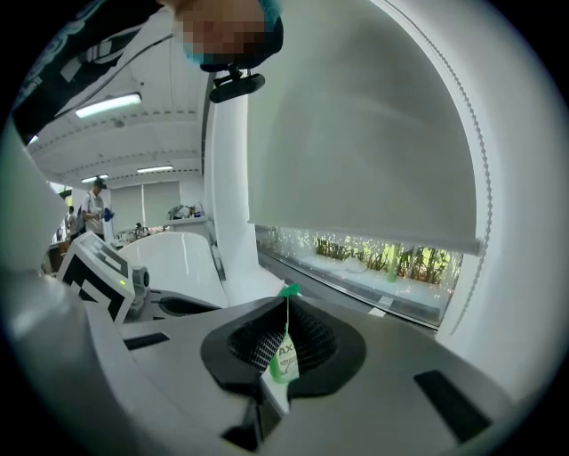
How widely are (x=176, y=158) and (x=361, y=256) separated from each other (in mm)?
5395

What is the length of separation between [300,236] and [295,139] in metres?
0.67

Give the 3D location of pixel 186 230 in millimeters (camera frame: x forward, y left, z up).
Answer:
(1425, 1208, -30)

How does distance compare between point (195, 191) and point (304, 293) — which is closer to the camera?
point (304, 293)

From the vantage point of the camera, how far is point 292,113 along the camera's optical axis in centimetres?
31.8

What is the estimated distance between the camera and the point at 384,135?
0.15 m

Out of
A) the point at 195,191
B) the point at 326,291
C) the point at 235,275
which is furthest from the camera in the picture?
the point at 195,191

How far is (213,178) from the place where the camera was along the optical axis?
0.67 m

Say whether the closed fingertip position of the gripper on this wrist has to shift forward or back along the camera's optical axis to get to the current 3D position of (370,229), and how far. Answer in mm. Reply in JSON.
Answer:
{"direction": "forward", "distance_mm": 90}

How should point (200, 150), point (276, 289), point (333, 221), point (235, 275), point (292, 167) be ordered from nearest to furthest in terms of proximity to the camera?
point (333, 221), point (292, 167), point (276, 289), point (235, 275), point (200, 150)

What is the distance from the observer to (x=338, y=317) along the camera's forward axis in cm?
6.8

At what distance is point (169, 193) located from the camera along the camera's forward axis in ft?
15.46

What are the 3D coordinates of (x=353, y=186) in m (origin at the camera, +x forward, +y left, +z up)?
(0.213, -0.118, 0.071)

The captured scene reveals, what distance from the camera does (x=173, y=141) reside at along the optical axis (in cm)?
271.8

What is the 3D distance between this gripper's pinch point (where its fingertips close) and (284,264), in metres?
0.72

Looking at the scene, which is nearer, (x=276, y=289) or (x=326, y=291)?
(x=326, y=291)

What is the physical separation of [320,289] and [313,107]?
589 millimetres

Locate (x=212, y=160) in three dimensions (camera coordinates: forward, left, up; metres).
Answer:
(0.669, 0.413, 0.383)

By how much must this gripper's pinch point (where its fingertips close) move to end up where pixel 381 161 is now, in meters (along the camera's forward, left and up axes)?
(0.058, -0.153, 0.153)

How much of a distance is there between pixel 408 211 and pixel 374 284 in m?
0.54

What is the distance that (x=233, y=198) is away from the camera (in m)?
0.73

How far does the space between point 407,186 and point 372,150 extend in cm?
7.9

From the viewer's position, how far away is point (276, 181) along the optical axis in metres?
0.44

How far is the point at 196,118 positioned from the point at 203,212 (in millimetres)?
2334

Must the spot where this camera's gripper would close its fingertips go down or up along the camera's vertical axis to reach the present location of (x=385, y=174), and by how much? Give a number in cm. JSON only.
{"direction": "up", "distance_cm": 13.2}

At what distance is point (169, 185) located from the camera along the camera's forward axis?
4.68 m

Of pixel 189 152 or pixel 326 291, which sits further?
pixel 189 152
